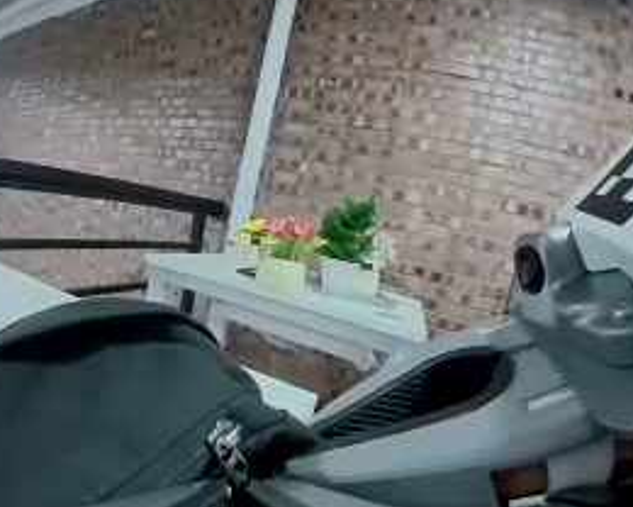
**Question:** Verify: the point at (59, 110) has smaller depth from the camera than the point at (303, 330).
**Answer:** No.

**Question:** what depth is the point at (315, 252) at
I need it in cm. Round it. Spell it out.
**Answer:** One hundred four centimetres.

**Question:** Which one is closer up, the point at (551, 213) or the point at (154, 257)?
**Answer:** The point at (154, 257).

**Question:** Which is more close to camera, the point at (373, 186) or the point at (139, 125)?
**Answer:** The point at (373, 186).

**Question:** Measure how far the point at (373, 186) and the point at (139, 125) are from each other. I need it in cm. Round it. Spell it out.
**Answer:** One hundred forty-nine centimetres.

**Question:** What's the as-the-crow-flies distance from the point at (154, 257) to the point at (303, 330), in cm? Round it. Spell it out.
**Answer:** Fifty-two centimetres.

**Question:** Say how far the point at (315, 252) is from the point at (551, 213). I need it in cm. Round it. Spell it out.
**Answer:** One hundred ten centimetres.

